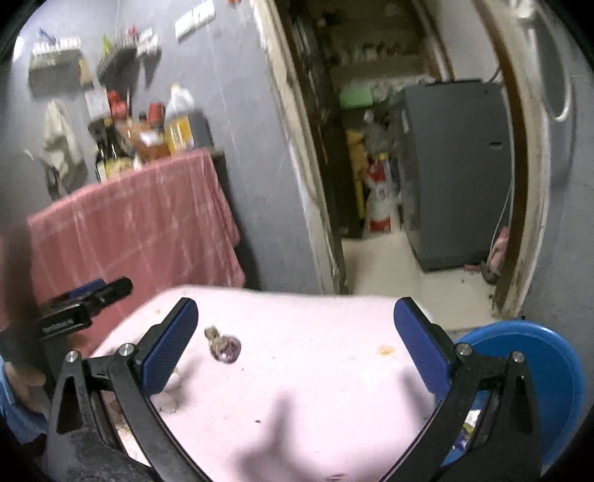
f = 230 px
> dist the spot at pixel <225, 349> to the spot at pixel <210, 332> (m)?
0.045 m or so.
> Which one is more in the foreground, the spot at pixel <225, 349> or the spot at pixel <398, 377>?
It's the spot at pixel <398, 377>.
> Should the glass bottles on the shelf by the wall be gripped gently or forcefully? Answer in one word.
Gently
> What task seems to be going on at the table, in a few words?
Handling small items with grippers
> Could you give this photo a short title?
Gripper's View of a Home Tabletop
